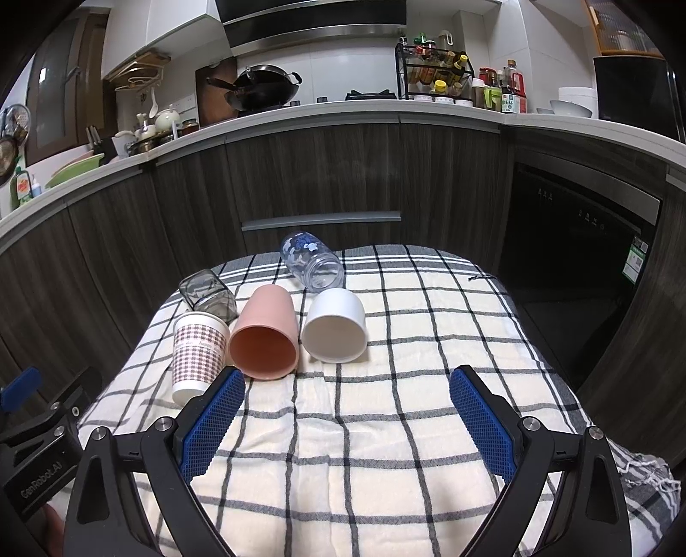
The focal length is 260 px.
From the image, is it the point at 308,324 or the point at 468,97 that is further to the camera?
the point at 468,97

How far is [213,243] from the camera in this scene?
0.956 metres

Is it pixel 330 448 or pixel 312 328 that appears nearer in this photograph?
pixel 330 448

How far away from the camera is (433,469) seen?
0.172m

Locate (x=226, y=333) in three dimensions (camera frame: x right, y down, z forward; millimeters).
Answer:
(-137, 44, 277)

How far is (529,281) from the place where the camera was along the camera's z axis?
2.285ft

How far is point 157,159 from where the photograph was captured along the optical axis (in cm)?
74.1

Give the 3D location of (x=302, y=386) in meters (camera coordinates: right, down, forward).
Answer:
(-0.045, 0.095, 0.260)

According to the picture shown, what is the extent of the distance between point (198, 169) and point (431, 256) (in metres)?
0.859

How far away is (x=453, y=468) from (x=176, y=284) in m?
1.223

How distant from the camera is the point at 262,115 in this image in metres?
0.663

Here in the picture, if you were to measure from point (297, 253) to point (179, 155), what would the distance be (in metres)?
0.805

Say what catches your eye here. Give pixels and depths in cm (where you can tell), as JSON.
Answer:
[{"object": "smoky square glass", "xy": [208, 296]}, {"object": "white cup", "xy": [335, 330], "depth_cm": 26.1}, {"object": "houndstooth paper cup", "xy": [198, 356], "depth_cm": 22.6}, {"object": "checked tablecloth", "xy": [386, 429], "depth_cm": 21.2}, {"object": "clear blue-printed glass", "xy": [313, 262]}, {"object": "pink cup", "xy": [266, 334]}]

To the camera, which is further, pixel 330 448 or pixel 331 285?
pixel 331 285

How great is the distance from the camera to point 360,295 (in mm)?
388

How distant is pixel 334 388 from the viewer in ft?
0.840

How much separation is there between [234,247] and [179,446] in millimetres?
1013

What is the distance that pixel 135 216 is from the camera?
0.727 metres
